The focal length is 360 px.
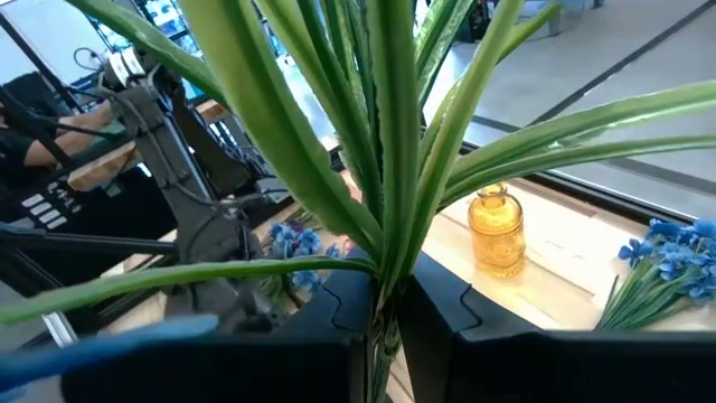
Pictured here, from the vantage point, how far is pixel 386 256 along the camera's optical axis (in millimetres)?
88

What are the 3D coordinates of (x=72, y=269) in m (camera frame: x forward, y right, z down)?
(0.674, -0.533, 0.135)

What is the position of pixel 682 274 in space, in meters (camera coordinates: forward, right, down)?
(0.361, 0.329, 0.078)

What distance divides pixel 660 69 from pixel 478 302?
2772 mm

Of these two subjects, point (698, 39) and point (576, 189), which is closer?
point (576, 189)

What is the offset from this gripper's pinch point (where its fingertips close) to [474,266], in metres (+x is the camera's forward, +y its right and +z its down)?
(0.382, 0.151, 0.076)

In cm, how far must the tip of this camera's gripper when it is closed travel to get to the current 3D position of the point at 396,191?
3.6

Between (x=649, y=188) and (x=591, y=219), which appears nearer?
(x=591, y=219)

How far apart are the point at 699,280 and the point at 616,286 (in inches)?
2.80

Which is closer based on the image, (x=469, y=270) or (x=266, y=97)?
(x=266, y=97)

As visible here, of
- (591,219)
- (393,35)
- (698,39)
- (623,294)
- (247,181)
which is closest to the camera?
(393,35)

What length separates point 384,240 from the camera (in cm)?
8.7

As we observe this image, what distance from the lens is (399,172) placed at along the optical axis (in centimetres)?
7.7

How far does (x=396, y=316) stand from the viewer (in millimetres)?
95

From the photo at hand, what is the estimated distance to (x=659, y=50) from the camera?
2.229 m

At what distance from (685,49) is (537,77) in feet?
2.615

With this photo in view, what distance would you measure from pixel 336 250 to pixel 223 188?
0.794ft

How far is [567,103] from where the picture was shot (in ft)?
7.030

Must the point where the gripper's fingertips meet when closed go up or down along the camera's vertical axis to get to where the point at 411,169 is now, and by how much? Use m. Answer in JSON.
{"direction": "up", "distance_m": 0.024}

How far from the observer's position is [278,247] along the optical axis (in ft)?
1.966

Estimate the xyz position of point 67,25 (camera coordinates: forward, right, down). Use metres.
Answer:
(2.745, -2.207, -1.318)

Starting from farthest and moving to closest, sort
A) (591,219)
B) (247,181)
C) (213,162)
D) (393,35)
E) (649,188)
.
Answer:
(649,188), (247,181), (213,162), (591,219), (393,35)

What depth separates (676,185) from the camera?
57.89 inches

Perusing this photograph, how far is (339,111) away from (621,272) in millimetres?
470

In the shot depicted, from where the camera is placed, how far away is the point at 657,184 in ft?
4.943

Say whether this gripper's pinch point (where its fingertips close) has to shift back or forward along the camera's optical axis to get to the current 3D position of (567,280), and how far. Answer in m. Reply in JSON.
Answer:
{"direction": "forward", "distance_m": 0.323}

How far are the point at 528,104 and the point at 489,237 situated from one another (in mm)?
2165
